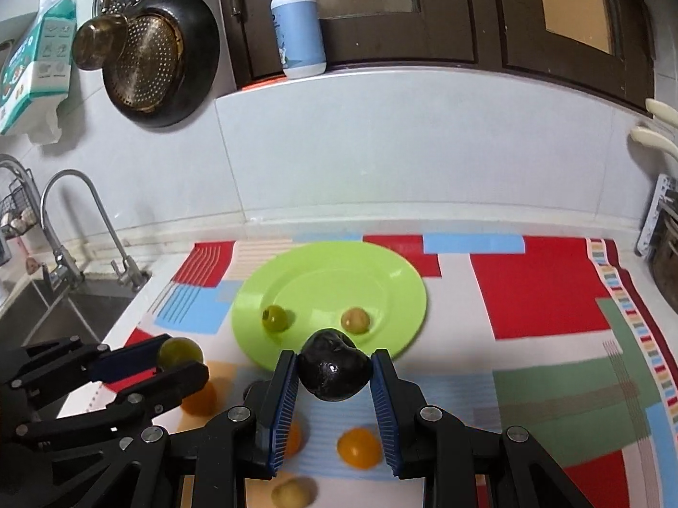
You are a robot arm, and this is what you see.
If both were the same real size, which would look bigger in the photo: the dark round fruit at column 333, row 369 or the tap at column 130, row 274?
The dark round fruit

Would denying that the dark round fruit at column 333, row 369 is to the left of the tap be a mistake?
No

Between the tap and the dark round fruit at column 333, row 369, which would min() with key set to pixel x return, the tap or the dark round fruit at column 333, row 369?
The tap

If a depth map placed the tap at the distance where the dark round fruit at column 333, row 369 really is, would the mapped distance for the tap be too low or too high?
Too low

